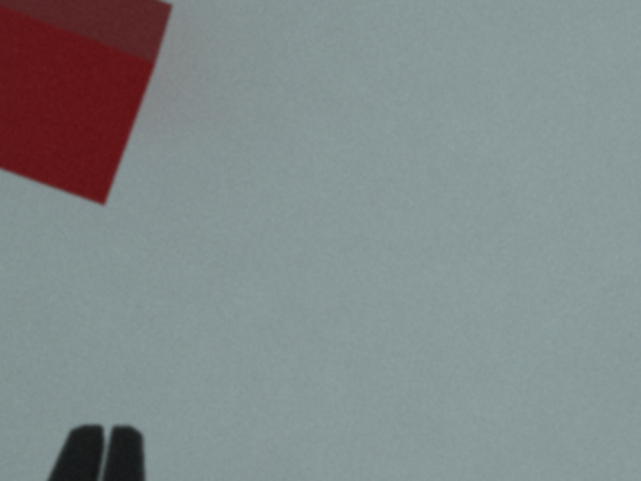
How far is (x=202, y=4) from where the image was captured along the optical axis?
8.03 inches

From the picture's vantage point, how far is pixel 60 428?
0.255 metres

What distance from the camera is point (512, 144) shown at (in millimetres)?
219

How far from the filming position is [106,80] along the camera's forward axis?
0.181m

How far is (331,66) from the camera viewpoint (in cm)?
21.0

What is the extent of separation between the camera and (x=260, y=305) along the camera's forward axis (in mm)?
238

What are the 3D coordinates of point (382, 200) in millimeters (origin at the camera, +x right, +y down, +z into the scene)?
(12, -8, 225)

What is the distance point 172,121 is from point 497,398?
9.7cm

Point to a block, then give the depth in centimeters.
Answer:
(59,75), 18.0 centimeters

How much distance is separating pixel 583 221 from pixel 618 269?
14 millimetres

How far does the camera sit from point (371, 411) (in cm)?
25.3

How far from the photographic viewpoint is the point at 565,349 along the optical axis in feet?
0.802

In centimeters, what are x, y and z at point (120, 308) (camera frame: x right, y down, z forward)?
(-4.3, 1.5, 23.8)
